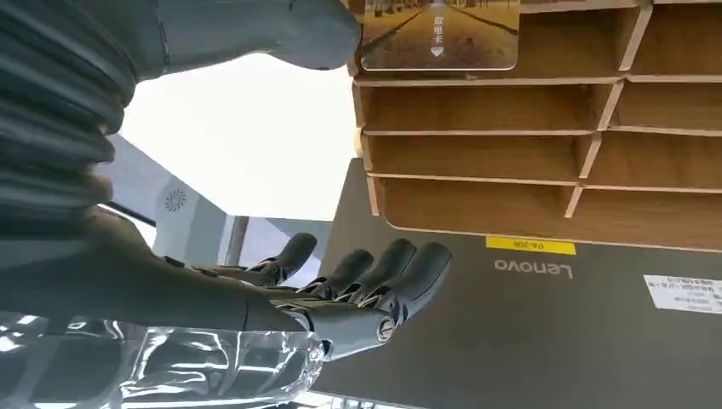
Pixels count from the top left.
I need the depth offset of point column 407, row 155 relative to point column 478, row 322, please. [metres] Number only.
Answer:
-0.084
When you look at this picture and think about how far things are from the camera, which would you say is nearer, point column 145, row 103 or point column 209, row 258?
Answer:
point column 145, row 103
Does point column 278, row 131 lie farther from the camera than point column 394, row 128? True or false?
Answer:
True
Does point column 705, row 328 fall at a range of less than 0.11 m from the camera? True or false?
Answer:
False
